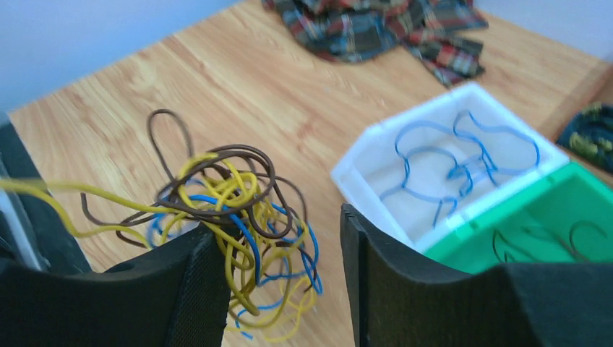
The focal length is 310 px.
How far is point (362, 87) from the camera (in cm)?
44.9
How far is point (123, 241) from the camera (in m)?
0.33
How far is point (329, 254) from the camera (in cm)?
31.6
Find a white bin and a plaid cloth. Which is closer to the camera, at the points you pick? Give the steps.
White bin: at (369, 170), depth: about 35.2 cm
Plaid cloth: at (348, 30), depth: about 47.9 cm
Depths: 35.2 < 47.9
Closer to the camera: white bin
